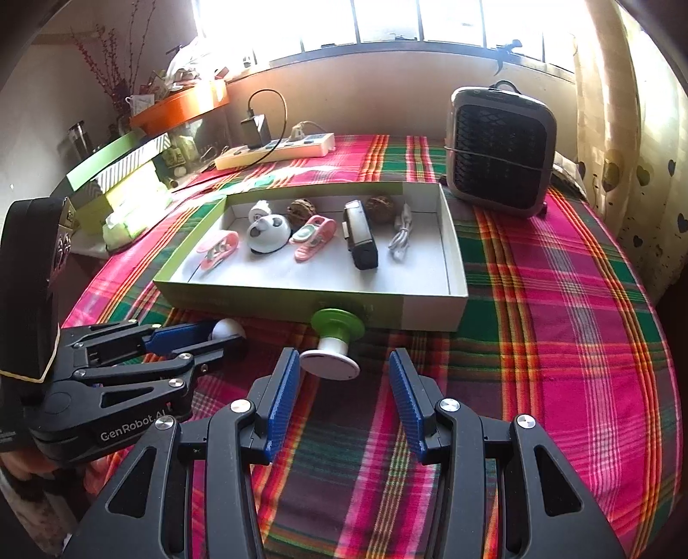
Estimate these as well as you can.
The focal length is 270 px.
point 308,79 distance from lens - 47.9 cm.
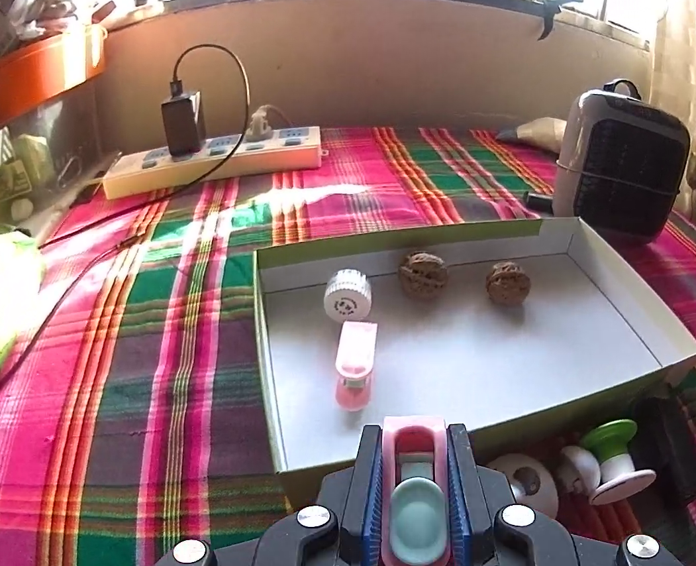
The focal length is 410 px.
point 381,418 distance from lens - 18.9 cm.
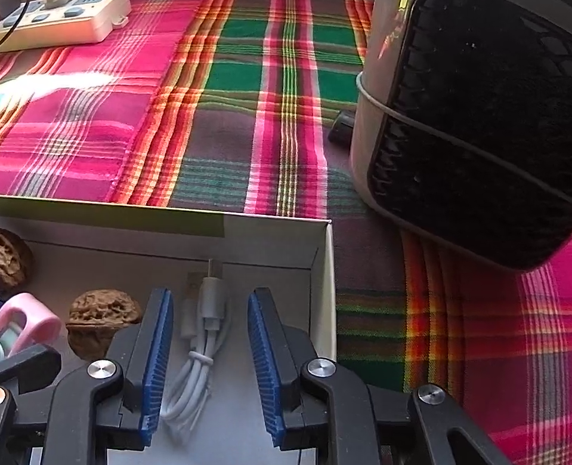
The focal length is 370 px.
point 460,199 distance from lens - 13.4 cm.
